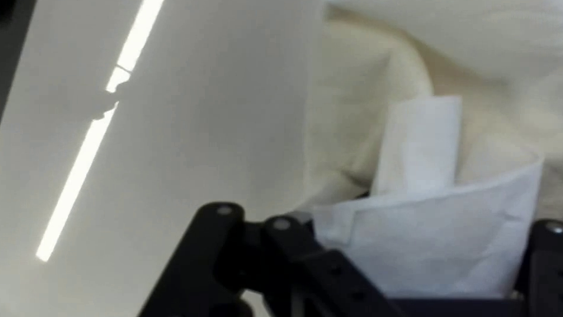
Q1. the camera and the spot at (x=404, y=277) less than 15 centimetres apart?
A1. yes

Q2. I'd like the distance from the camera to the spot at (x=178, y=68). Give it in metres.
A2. approx. 0.165 metres

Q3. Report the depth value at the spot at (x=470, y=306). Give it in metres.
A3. approx. 0.091 metres

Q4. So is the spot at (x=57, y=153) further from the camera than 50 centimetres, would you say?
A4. no

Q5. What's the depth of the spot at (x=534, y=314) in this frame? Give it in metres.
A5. approx. 0.077 metres

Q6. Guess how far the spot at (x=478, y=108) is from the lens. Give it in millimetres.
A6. approx. 129 millimetres

